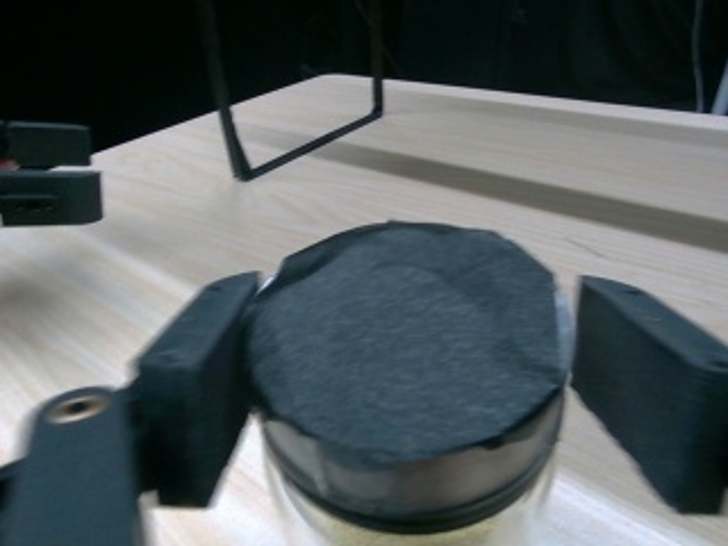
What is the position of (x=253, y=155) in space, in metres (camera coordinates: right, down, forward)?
(-0.101, -0.108, 0.457)

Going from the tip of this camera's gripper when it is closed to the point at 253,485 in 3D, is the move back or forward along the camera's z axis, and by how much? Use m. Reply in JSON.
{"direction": "forward", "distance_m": 0.065}

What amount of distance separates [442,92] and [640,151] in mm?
263

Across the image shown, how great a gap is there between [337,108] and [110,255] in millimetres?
330

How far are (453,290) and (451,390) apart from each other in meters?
0.021

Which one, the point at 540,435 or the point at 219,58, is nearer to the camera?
the point at 540,435

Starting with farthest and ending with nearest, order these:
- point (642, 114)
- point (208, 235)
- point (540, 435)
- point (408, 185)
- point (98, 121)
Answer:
point (98, 121) > point (642, 114) > point (408, 185) > point (208, 235) > point (540, 435)

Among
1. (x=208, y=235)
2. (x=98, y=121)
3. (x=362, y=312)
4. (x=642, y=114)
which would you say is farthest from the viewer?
(x=98, y=121)

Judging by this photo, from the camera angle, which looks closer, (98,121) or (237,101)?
(98,121)

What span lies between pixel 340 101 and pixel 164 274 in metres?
0.367

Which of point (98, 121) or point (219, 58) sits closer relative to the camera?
point (219, 58)

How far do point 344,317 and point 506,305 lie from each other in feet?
0.091

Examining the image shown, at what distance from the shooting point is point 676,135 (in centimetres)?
42.9

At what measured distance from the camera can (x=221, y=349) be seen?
7.3cm

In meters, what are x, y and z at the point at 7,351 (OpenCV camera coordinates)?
(-0.178, 0.039, 0.248)

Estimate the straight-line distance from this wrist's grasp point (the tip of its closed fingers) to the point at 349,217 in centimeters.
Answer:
23.5

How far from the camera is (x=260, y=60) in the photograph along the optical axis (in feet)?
4.921

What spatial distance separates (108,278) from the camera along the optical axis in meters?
0.299

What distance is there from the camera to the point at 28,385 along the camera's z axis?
227mm

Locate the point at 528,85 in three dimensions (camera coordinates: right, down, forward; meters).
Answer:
(0.642, -0.730, 1.904)

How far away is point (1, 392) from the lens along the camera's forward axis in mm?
224

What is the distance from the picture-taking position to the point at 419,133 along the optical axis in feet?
1.568

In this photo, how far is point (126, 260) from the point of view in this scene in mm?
315

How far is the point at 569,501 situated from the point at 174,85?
4.499 ft

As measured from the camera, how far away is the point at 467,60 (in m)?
1.682

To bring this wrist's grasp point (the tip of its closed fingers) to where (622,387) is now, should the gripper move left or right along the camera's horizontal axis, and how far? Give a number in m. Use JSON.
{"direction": "right", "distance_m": 0.032}

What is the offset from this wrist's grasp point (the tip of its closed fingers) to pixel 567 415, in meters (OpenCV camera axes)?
(0.069, 0.049, 0.080)
